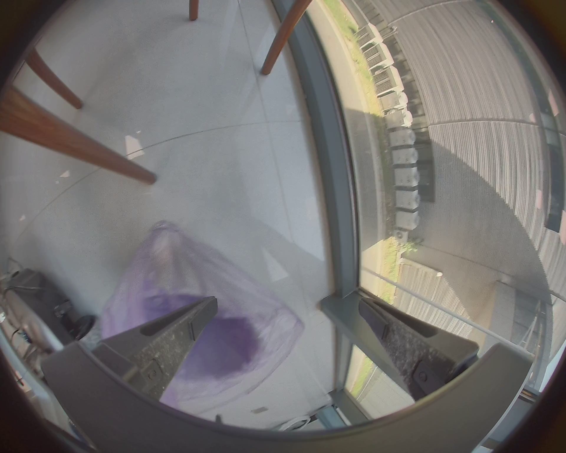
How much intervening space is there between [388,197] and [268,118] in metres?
0.389

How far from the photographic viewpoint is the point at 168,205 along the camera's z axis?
0.313 m

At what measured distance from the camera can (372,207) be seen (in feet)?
1.392

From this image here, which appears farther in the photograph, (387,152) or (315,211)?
(315,211)

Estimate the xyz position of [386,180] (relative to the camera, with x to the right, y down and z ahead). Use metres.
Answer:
(0.275, -0.126, 0.355)

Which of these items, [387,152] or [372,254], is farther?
[372,254]

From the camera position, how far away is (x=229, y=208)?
0.372 metres

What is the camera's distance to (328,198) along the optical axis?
0.455 meters

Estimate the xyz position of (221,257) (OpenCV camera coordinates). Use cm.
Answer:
(-16.4, 7.9, 38.6)

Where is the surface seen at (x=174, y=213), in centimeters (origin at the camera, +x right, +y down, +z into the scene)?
(-26.3, -3.3, 32.2)

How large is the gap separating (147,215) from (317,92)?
1.809 ft

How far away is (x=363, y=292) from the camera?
52.1 cm

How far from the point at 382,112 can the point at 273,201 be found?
37.4 cm

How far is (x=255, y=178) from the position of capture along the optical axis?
15.01 inches

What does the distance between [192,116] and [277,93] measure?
0.780 feet

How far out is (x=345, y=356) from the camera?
69.4cm

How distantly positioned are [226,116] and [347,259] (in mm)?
563

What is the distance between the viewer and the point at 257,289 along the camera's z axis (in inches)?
17.65

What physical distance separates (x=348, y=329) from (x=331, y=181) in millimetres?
453

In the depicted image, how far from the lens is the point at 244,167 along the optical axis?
36.5 cm
